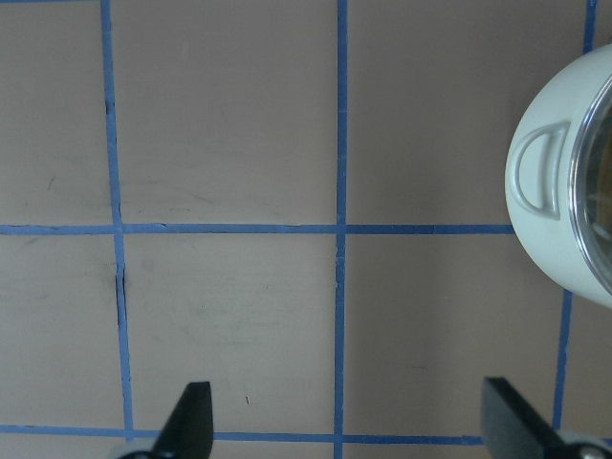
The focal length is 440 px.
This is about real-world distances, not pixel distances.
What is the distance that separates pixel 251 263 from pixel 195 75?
20.3 centimetres

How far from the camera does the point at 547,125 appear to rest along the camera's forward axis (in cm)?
33.5

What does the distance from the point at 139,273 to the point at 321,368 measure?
0.225 metres

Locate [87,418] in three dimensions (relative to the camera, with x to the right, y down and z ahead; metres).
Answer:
(-0.256, 0.218, 0.507)

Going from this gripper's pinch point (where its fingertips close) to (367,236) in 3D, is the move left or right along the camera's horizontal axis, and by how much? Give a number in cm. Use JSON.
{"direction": "right", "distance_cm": 4.9}

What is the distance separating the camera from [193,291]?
1.578 ft

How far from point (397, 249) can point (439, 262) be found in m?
0.046

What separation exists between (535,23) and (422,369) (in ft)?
1.218

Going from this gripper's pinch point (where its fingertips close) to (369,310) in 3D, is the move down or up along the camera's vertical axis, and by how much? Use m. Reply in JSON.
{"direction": "down", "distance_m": 0.029}

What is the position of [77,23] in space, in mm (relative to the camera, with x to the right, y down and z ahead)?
(-237, -209, 449)

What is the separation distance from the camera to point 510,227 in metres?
0.457

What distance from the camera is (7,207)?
0.477m

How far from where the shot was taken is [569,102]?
33.7cm

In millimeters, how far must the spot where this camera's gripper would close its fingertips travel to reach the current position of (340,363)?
337

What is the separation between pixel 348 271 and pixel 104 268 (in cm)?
26.5

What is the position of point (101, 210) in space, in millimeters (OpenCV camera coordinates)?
(-223, -19, 473)

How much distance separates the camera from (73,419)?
1.665ft

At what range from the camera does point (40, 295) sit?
0.489 metres

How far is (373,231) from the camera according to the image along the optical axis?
1.523ft

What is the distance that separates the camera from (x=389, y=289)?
1.547 ft

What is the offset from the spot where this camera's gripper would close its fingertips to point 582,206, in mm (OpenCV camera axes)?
(185, -75, 157)

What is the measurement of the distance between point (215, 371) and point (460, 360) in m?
0.269

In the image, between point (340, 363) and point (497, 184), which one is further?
point (340, 363)
